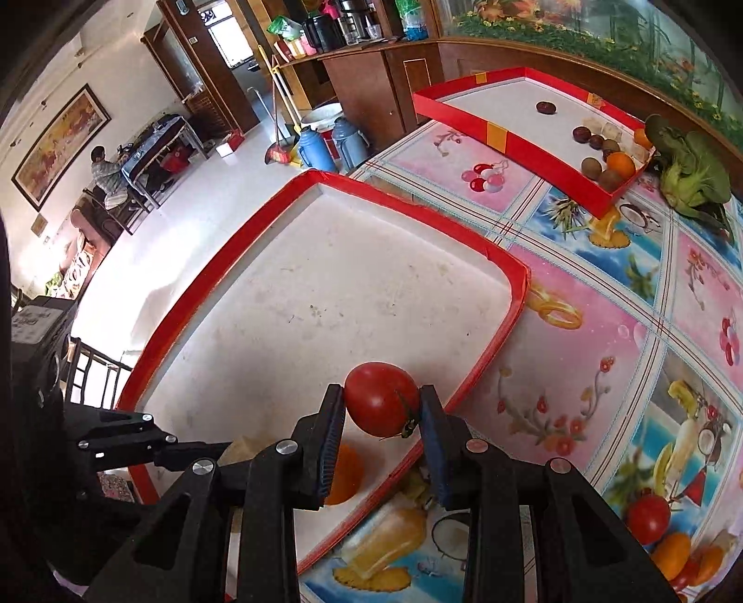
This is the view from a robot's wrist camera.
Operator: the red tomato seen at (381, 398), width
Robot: Approx. 2.9 cm.
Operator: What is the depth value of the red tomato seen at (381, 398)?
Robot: Approx. 10.3 cm.
